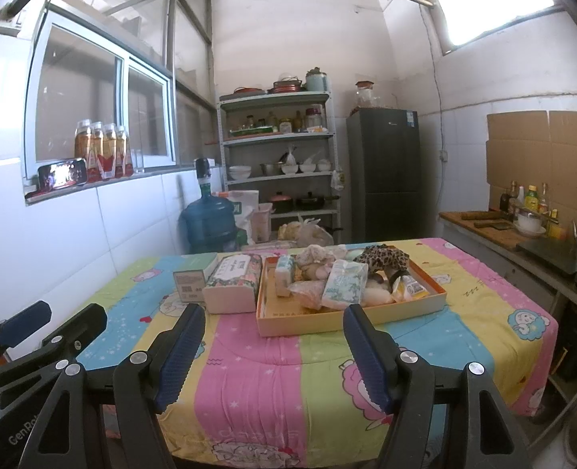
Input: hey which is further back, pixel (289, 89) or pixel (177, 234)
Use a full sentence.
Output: Comparing pixel (289, 89) with pixel (177, 234), the object at greater depth is pixel (289, 89).
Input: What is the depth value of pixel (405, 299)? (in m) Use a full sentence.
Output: The z-distance from the camera to pixel (405, 299) is 0.33 m.
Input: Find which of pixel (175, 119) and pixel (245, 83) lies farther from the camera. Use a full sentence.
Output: Seen from the camera, of pixel (175, 119) and pixel (245, 83) the further one is pixel (245, 83).
